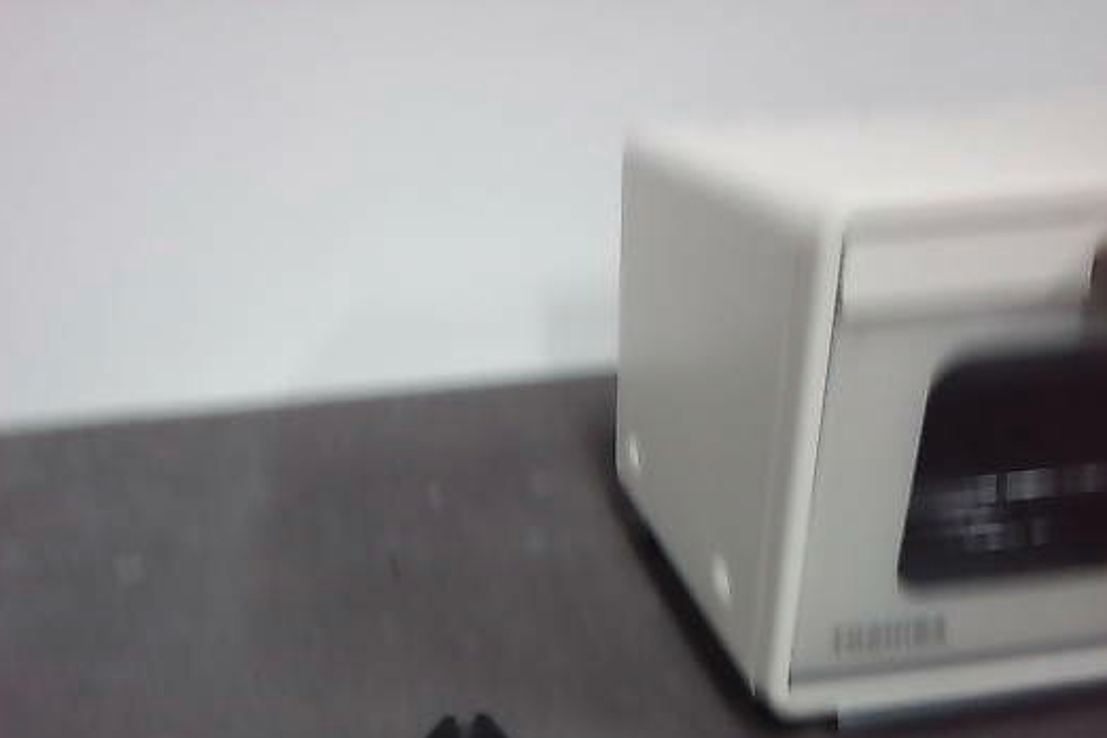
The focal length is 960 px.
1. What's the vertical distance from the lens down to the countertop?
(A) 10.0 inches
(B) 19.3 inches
A
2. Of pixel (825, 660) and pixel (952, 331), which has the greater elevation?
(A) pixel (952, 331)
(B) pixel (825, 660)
A
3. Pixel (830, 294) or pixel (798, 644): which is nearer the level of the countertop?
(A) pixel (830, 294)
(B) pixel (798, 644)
B
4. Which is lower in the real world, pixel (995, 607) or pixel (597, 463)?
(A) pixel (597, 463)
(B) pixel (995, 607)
A
